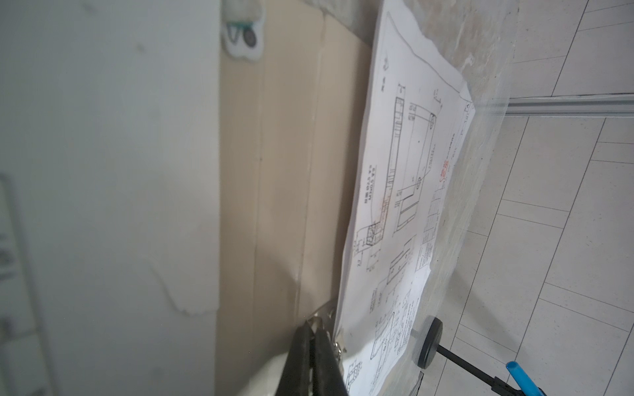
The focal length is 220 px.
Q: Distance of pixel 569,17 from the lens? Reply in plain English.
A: The range from the camera to pixel 569,17 is 341 millimeters.
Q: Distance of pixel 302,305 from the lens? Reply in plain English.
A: The range from the camera to pixel 302,305 is 95 millimeters.
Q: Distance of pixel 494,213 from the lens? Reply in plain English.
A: The range from the camera to pixel 494,213 is 584 millimeters.
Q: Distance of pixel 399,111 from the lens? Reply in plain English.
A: The range from the camera to pixel 399,111 is 104 millimeters.
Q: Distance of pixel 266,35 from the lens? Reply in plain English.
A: The range from the camera to pixel 266,35 is 55 millimeters.
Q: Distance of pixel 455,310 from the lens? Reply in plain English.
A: The range from the camera to pixel 455,310 is 622 millimeters.
